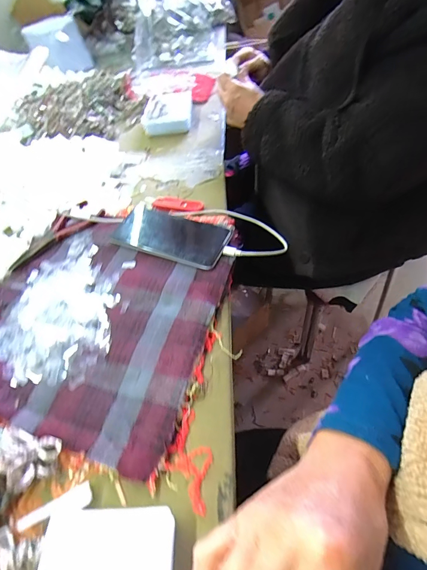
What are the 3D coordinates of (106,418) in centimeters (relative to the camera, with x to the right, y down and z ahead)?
(-10.1, 12.6, 31.9)

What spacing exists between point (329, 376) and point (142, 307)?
89.6 cm

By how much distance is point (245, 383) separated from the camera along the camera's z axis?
1125 millimetres

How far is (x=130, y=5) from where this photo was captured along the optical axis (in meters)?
1.15

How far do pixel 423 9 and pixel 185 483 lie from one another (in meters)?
0.56

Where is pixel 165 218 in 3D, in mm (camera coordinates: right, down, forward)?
(-68, -95, 483)

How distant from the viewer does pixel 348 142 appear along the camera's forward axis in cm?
47.0

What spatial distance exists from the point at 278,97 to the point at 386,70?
0.18 meters

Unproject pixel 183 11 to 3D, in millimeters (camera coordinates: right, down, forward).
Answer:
(-93, -852, 1059)

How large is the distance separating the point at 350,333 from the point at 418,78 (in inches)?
35.84

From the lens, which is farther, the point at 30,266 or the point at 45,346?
the point at 30,266

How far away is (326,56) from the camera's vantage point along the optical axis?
48.7 centimetres

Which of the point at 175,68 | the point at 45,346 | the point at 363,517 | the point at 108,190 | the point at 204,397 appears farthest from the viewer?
the point at 175,68

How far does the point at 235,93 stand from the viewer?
23.54 inches

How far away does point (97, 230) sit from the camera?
0.49m

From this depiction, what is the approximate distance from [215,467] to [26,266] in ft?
1.18

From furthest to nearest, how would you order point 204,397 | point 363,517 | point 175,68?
point 175,68, point 204,397, point 363,517

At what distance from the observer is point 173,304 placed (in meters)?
0.40

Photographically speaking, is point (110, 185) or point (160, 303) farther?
point (110, 185)

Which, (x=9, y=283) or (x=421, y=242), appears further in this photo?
(x=421, y=242)

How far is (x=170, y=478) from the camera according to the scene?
0.29 metres

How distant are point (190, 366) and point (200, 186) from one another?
329 mm

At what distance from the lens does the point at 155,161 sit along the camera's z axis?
65.1 cm
